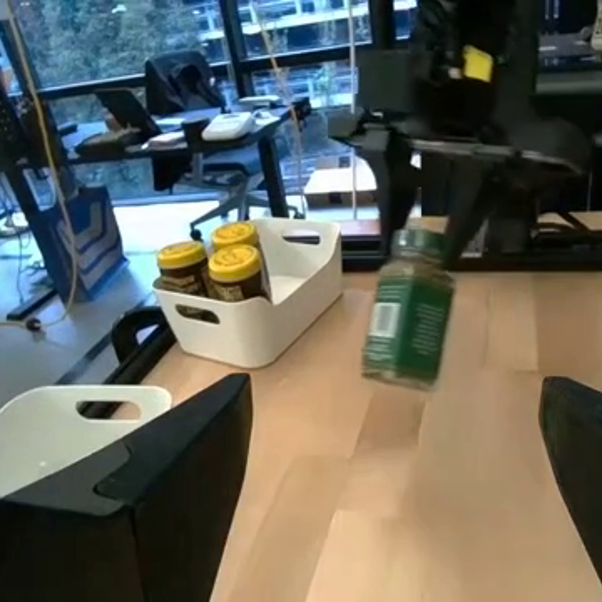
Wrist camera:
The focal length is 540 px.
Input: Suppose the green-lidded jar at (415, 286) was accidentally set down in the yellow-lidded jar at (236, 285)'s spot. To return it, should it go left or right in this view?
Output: right
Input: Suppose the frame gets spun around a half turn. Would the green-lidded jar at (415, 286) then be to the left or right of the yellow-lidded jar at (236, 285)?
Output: left
